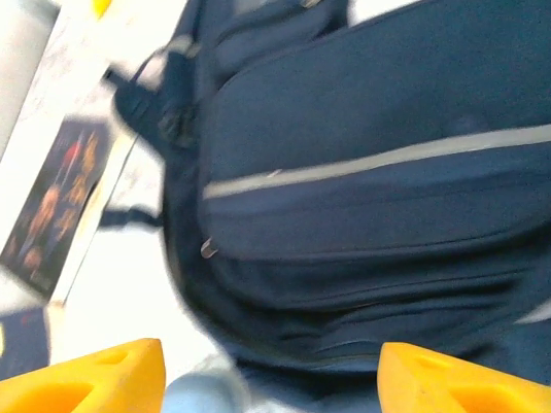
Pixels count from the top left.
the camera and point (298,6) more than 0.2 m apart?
Yes
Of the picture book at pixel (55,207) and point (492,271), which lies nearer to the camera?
It looks like point (492,271) is nearer.
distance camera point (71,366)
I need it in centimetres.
That's 7.6 cm.
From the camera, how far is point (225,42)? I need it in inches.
About 13.8 in from the camera.
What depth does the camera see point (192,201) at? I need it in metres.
Roughly 0.327 m.
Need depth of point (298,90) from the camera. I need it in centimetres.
Estimated at 28.6 cm.
